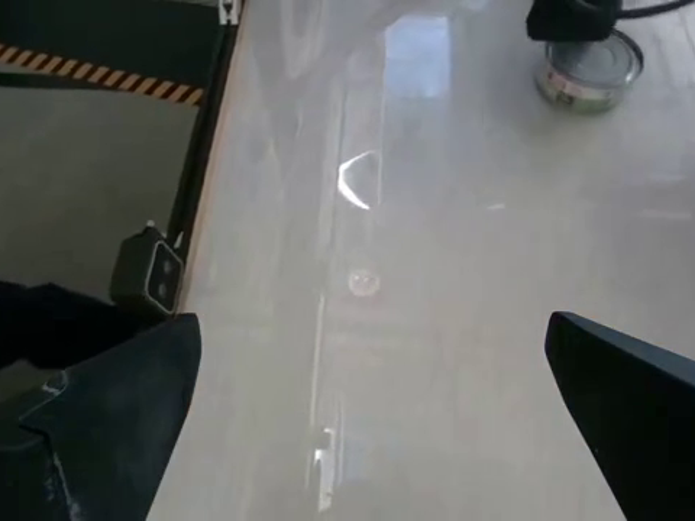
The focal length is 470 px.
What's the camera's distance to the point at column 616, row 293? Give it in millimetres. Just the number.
355
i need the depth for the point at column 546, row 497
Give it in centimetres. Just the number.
29.5
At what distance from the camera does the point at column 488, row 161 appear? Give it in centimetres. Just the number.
41.6
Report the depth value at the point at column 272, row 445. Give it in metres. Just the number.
0.312
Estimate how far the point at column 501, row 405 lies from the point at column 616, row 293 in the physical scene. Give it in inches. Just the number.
5.0
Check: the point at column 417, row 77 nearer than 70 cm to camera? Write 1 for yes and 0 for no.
1
